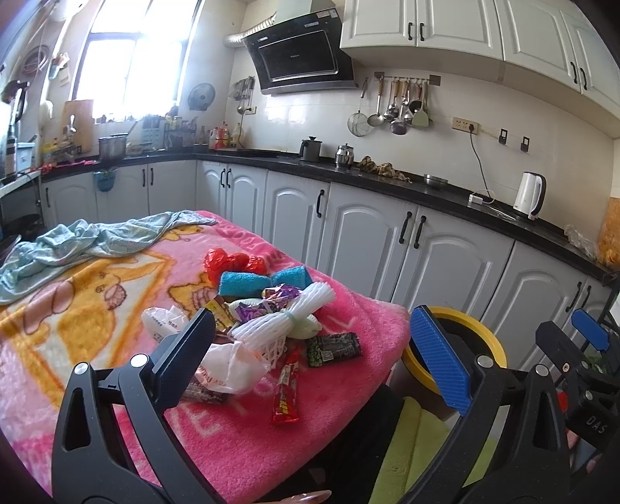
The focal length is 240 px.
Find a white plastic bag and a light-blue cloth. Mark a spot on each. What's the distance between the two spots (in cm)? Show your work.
White plastic bag: pixel (162, 322), depth: about 24.0 cm
Light-blue cloth: pixel (233, 284), depth: about 36.3 cm
Gap across the image: about 6.7 cm
Depth gap = 36.3 - 24.0 = 12.3 cm
Distance = sqrt(gap across the image^2 + depth gap^2) = sqrt(6.7^2 + 12.3^2) = 14.0 cm
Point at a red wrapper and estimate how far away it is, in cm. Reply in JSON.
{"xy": [285, 399], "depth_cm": 21.7}
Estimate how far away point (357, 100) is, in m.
1.357
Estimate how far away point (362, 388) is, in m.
0.259
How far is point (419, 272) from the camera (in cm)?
86.1
